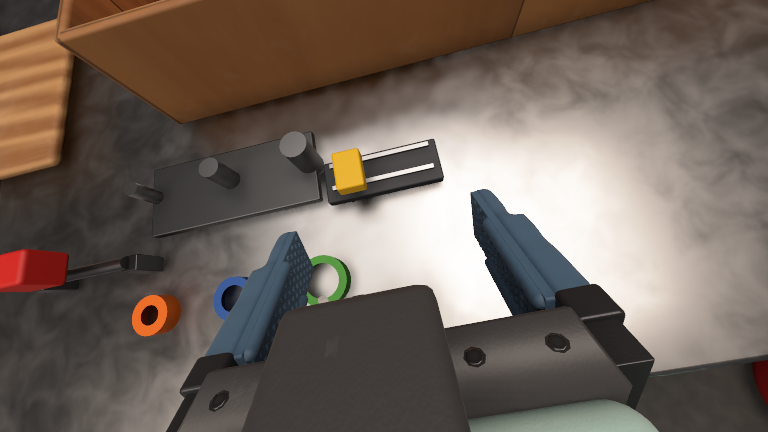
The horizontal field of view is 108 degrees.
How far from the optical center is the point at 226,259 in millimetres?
404

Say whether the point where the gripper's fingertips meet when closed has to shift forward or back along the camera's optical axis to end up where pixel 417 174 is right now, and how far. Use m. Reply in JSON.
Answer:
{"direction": "forward", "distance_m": 0.218}

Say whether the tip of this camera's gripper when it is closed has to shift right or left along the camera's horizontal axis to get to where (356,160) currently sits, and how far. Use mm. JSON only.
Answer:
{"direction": "left", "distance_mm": 35}

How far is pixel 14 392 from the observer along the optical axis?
399 mm

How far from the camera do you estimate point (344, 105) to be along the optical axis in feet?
1.442

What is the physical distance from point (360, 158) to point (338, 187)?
0.150ft

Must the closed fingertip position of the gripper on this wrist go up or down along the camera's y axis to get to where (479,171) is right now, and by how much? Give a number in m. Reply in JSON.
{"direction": "up", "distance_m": 0.070}

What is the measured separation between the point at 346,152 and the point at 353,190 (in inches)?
1.87

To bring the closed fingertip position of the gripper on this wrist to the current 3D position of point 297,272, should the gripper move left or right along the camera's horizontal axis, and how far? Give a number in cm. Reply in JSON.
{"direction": "left", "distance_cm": 4.6}

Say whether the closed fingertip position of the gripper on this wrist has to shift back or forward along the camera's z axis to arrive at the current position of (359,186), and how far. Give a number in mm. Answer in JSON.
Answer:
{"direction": "forward", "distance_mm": 180}

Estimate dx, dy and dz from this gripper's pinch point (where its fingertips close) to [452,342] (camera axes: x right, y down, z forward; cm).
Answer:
(1.5, 2.0, -9.2)

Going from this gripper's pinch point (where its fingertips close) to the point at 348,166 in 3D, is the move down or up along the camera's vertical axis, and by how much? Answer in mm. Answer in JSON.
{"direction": "up", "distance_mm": 69}

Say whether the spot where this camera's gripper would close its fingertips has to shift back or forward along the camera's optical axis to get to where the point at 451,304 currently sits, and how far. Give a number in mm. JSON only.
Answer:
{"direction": "forward", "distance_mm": 190}

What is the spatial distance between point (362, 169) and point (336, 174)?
0.032 meters

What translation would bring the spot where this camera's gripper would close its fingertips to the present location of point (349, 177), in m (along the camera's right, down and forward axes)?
(-0.043, -0.055, 0.180)

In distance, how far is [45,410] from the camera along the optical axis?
0.386 meters

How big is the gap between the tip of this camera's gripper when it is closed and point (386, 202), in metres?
0.235

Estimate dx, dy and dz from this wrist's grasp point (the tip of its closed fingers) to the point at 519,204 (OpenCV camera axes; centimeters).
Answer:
(17.4, -2.4, 20.8)

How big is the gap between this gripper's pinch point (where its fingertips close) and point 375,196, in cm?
24.1

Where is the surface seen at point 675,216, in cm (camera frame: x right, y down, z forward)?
(34.8, 0.1, 33.7)
